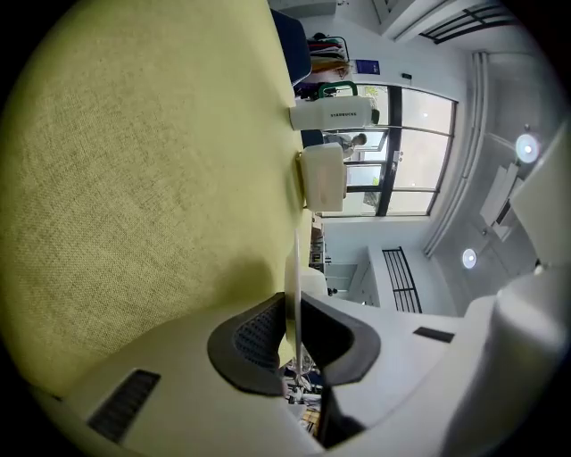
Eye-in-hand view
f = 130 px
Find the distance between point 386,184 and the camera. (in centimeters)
approximately 309.6 centimeters

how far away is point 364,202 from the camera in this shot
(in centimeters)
approximately 365.4 centimeters

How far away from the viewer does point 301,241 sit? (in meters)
approximately 0.431 meters

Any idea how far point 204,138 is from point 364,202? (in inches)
approximately 170.4 inches

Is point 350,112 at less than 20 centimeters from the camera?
no

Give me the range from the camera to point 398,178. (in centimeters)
approximately 291.4 centimeters

